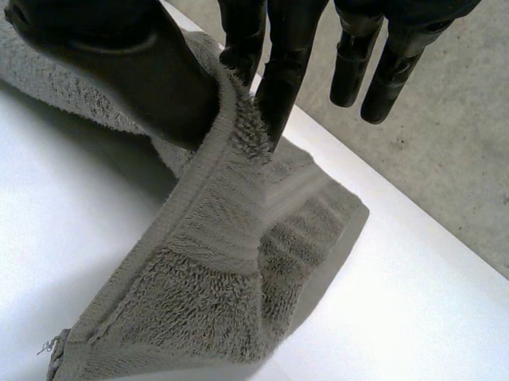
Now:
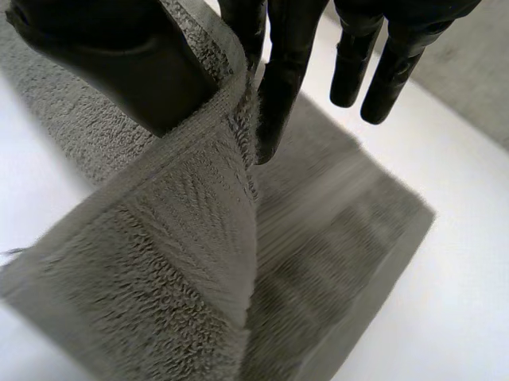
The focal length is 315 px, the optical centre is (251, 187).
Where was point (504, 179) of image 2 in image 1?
[463, 271]
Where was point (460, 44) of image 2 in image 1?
[411, 135]
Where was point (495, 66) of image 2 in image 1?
[443, 158]
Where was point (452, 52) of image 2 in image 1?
[405, 142]
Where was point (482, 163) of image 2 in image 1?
[440, 253]
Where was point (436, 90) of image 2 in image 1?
[391, 176]
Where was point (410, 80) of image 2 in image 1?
[367, 164]
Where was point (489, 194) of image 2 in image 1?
[451, 286]
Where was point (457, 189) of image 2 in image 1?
[420, 281]
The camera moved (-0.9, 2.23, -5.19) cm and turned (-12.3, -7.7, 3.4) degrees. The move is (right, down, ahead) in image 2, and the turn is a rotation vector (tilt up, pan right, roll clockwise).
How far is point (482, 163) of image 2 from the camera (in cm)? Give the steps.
Match in image 1: (440, 253)
Lens distortion: small
Without the rotation = (440, 253) rotated by (12.3, 7.7, -3.4) degrees = (501, 174)
Shift in x = 501 - 482 = 19 px
Pixels from centre = 501 - 251 = 250 px
Depth = (focal length * move right - pixels from centre * move ahead) / shift = (315 * (-0.9) - 250 * (-5.19)) / 19 = (-283.5 - (-1297.5)) / 19 = 1014 / 19 = 53.4 cm
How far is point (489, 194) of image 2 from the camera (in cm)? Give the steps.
Match in image 1: (451, 286)
Lens distortion: small
Without the rotation = (451, 286) rotated by (12.3, 7.7, -3.4) degrees = (510, 208)
Shift in x = 510 - 489 = 21 px
Pixels from centre = 510 - 251 = 259 px
Depth = (focal length * move right - pixels from centre * move ahead) / shift = (315 * (-0.9) - 259 * (-5.19)) / 21 = (-283.5 - (-1344.21)) / 21 = 1060.71 / 21 = 50.5 cm
